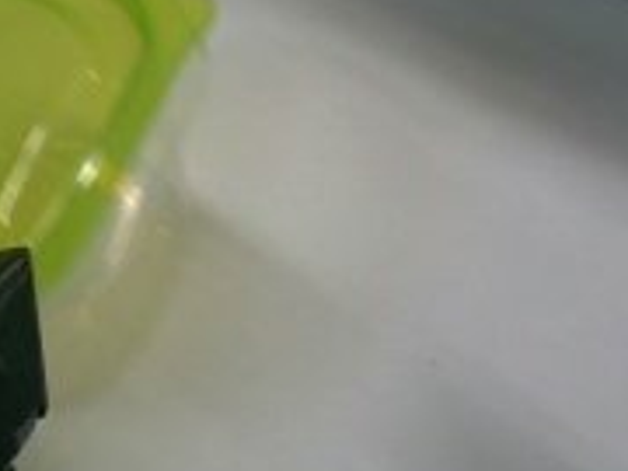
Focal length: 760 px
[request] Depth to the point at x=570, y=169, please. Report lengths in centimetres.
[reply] Measured from the camera, the point at x=570, y=169 is 17.5 cm away.
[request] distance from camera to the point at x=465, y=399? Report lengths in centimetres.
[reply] From the lens, the point at x=465, y=399 is about 15.3 cm away.
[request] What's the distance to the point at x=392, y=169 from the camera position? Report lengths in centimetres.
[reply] The point at x=392, y=169 appears at a camera distance of 18.3 cm.
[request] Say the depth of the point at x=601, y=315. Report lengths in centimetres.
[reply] In camera coordinates, the point at x=601, y=315 has a depth of 15.7 cm.
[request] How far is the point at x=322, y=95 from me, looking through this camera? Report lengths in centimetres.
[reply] Relative to the camera, the point at x=322, y=95 sits at a depth of 19.7 cm.
